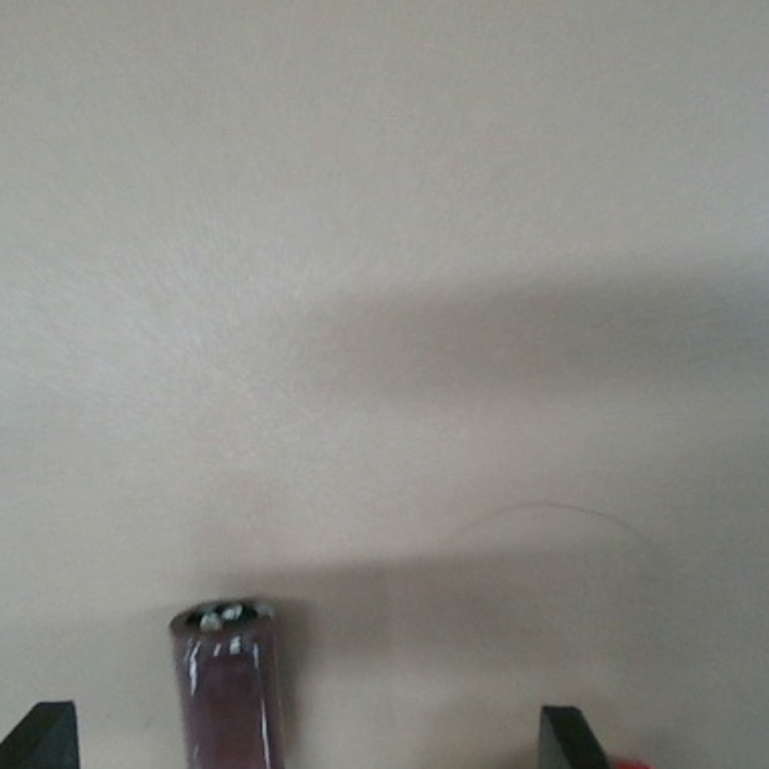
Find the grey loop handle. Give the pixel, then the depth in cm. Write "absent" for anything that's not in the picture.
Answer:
absent
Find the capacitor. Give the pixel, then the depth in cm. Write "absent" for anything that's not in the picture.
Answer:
[231, 715], 22.1 centimetres
